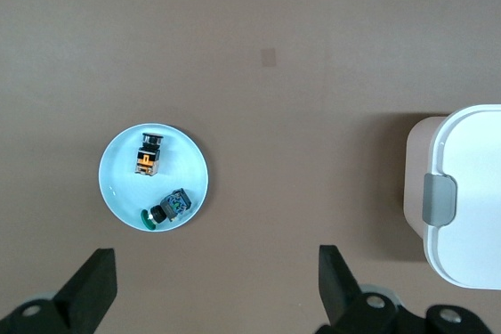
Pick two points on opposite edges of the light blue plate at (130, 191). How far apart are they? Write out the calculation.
True span ≈ 18.2 cm
Opposite edges: (99, 178), (207, 178)
Span in the image = 207 − 99 = 108 px
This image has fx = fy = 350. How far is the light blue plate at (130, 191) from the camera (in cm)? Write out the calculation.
Distance from the camera = focal length × true span ÷ span in the image = 350 × 18.2 ÷ 108 = 59.0 cm
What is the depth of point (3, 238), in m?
0.612
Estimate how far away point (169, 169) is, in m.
0.588
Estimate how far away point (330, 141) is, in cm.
58.1
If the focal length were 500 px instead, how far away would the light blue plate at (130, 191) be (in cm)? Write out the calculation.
Distance from the camera = focal length × true span ÷ span in the image = 500 × 18.2 ÷ 108 = 84.3 cm
